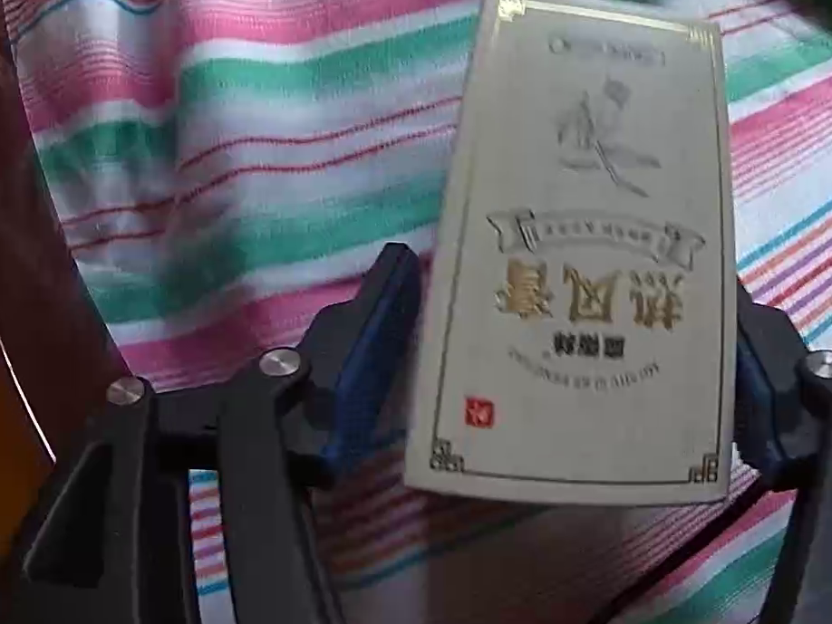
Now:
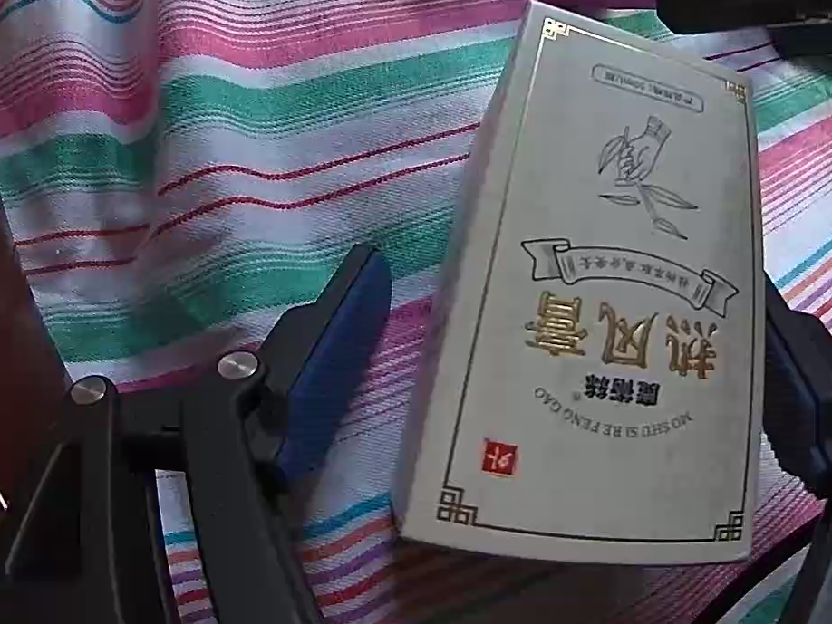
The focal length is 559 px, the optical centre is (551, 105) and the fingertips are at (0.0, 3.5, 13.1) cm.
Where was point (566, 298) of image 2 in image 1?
[531, 264]
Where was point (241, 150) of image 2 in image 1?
[255, 124]
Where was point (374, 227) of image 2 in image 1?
[378, 189]
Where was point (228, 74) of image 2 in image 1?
[244, 55]
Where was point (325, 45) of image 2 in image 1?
[333, 23]
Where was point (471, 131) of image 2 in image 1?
[459, 102]
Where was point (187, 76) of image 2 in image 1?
[206, 60]
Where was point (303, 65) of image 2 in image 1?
[312, 43]
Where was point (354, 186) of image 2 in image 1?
[359, 152]
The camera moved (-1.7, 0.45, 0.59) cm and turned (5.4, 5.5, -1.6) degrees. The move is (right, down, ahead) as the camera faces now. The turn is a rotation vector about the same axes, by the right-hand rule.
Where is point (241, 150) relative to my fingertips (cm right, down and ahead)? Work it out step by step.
In image 1: (255, 124)
Lens distortion: noticeable, but triangulation still works here
Without the rotation = (255, 124) rotated by (-5.4, -5.5, 1.6) degrees = (179, 170)
Shift in x = 179 - 241 = -62 px
Pixels from centre = 179 - 551 = -372 px
Depth = (focal length · move right - pixels from centre · move ahead) / shift = (559 · (-1.7) - (-372) · 0.59) / (-62) = (-950.3 - (-219.48)) / (-62) = -730.82 / (-62) = 11.8 cm
Right of the camera ≈ -7.4 cm
Down from the camera ≈ 1.1 cm
From the fingertips = (right, down, depth) - fingertips = (-7.4, 1.1, 11.8) - (0.0, 3.5, 13.1) = (-7.4, -2.4, -1.3) cm
Would the fingertips close on that exact spot? no
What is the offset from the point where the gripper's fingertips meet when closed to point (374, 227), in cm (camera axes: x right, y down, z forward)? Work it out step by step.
In image 1: (378, 189)
Lens distortion: small
Without the rotation = (378, 189) rotated by (-5.4, -5.5, 1.6) degrees = (310, 242)
Shift in x = 310 - 374 = -64 px
Pixels from centre = 310 - 551 = -241 px
Depth = (focal length · move right - pixels from centre · move ahead) / shift = (559 · (-1.7) - (-241) · 0.59) / (-64) = (-950.3 - (-142.19)) / (-64) = -808.11 / (-64) = 12.6 cm
Right of the camera ≈ -4.2 cm
Down from the camera ≈ 2.9 cm
From the fingertips = (right, down, depth) - fingertips = (-4.2, 2.9, 12.6) - (0.0, 3.5, 13.1) = (-4.2, -0.6, -0.5) cm
Would the fingertips close on that exact spot? maybe
